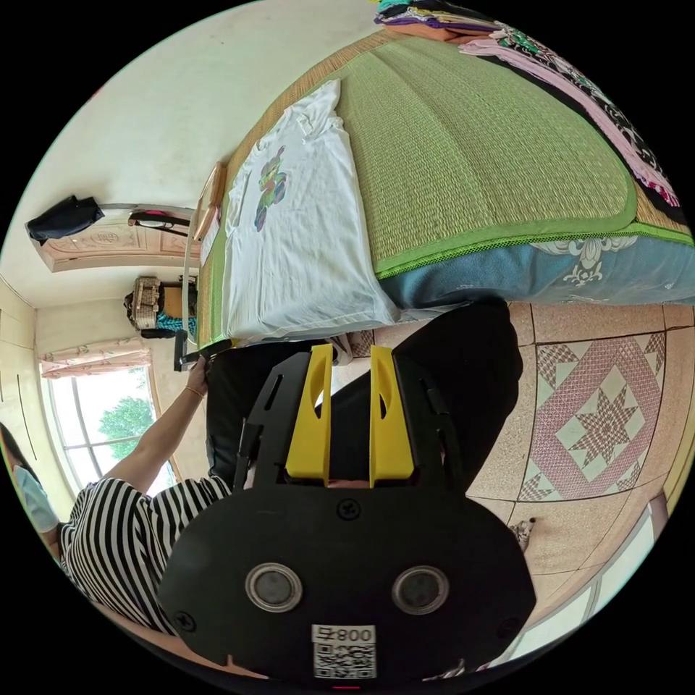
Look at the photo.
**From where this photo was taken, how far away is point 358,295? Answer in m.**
It's about 0.277 m away.

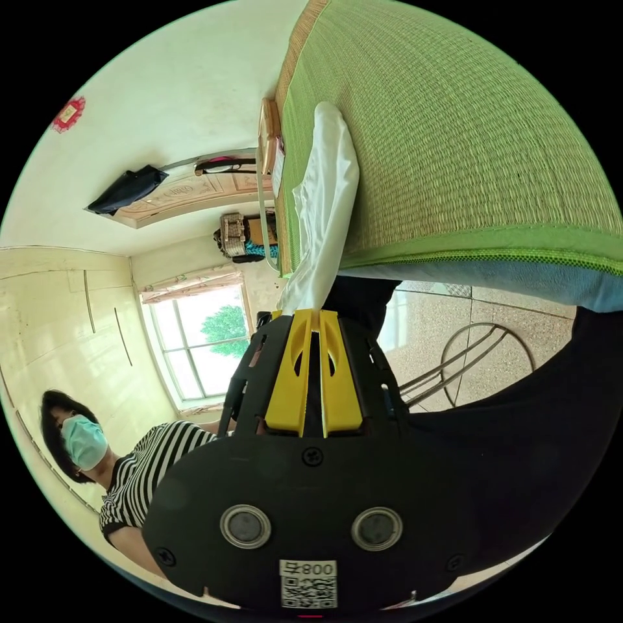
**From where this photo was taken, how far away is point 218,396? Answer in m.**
It's about 3.640 m away.

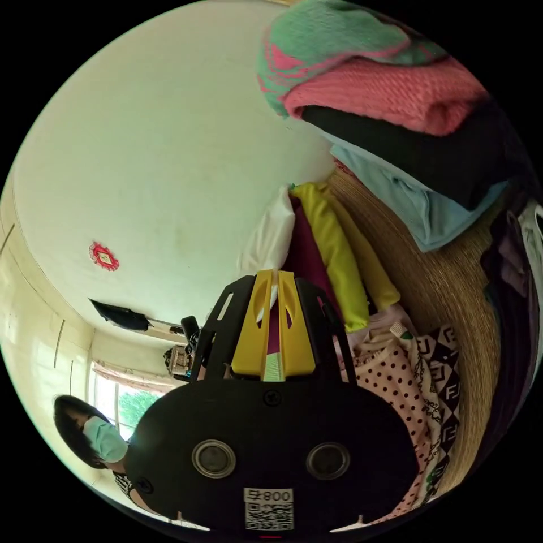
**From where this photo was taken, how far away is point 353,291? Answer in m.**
It's about 0.195 m away.

